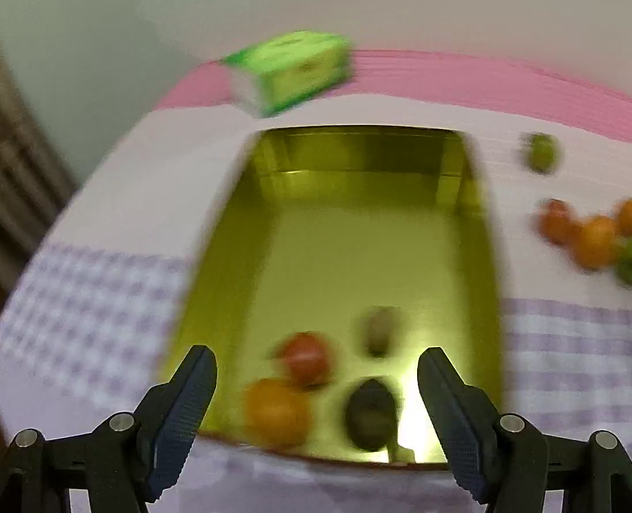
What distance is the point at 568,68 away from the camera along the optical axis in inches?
14.71

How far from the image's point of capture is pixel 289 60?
34.2 centimetres

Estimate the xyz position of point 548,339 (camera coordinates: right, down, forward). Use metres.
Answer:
(0.149, 0.053, 0.187)

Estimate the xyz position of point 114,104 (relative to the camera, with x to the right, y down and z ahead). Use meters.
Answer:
(-0.458, -0.346, 0.658)

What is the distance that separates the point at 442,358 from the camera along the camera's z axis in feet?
0.330

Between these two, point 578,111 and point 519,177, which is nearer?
point 519,177

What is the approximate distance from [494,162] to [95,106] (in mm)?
834

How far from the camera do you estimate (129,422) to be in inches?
2.79

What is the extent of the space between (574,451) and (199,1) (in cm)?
65.0

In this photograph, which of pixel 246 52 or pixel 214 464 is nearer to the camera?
pixel 214 464

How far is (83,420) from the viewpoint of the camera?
7.62 inches

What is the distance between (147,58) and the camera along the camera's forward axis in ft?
1.795

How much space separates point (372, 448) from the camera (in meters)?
0.159

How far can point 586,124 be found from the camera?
12.46 inches

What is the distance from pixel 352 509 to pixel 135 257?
0.825 feet

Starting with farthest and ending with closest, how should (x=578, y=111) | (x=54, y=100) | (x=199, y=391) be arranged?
1. (x=54, y=100)
2. (x=578, y=111)
3. (x=199, y=391)

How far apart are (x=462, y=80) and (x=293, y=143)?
10.39 inches

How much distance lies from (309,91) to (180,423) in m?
0.383

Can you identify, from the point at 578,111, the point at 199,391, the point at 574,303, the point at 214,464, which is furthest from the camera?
the point at 578,111

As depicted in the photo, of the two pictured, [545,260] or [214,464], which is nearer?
[214,464]

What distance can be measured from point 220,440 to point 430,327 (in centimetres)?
13.7

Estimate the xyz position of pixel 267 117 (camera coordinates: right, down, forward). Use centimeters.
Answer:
(-5.4, -15.7, 37.5)

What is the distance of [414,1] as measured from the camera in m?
0.383
